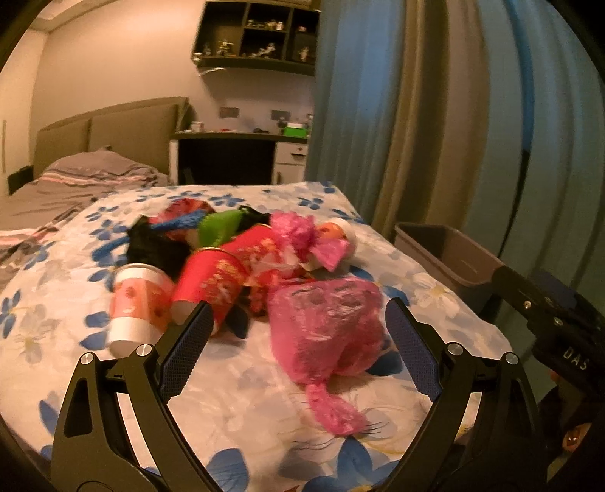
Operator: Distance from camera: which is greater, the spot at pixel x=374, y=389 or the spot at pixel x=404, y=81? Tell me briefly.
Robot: The spot at pixel x=404, y=81 is further away.
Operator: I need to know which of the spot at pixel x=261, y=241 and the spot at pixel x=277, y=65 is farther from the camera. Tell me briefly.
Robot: The spot at pixel x=277, y=65 sits farther back.
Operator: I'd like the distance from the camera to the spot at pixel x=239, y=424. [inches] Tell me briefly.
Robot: The camera is 5.3 inches from the spot at pixel x=239, y=424.
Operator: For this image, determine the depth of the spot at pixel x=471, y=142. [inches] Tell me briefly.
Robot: Around 17.1 inches.
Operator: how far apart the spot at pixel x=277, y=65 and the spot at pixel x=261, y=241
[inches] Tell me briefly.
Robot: It's about 74.0 inches.
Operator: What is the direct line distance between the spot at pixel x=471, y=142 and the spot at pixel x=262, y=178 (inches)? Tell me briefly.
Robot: About 54.9 inches.
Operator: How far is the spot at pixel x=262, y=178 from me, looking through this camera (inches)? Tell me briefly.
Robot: 63.5 inches from the camera.
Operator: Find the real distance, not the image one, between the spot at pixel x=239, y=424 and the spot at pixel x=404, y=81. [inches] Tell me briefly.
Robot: They're about 33.8 inches apart.
